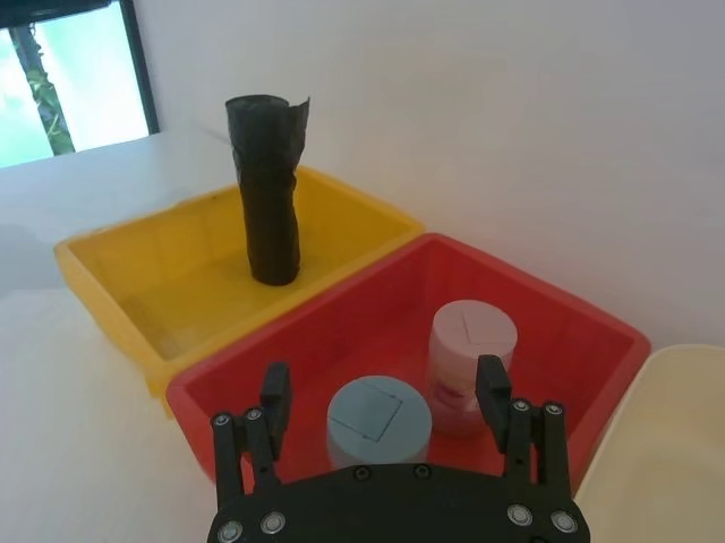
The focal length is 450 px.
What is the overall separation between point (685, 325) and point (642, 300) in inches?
1.29

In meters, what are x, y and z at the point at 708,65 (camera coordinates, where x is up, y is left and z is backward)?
(0.122, -0.202, -0.259)

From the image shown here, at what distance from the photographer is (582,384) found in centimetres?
31.0

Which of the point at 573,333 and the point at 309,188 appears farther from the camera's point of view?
the point at 309,188

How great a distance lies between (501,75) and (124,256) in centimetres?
33.7

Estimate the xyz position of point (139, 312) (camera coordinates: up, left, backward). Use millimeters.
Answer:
(-35, 189, -372)

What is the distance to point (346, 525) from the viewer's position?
0.319ft

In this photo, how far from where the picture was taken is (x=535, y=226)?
380mm

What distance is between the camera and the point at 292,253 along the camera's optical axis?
39.8cm

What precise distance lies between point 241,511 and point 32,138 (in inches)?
79.91

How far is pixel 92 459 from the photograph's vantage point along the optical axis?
0.890ft

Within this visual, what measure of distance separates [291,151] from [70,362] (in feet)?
0.746

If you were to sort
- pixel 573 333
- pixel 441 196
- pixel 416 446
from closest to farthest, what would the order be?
1. pixel 416 446
2. pixel 573 333
3. pixel 441 196

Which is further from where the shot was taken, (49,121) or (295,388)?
(49,121)

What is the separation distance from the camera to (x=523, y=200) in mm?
377

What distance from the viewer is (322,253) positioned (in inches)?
17.62

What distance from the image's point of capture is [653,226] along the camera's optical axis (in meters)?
0.317

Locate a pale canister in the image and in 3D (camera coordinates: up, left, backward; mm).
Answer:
(472, 341), at (-39, -61, -253)
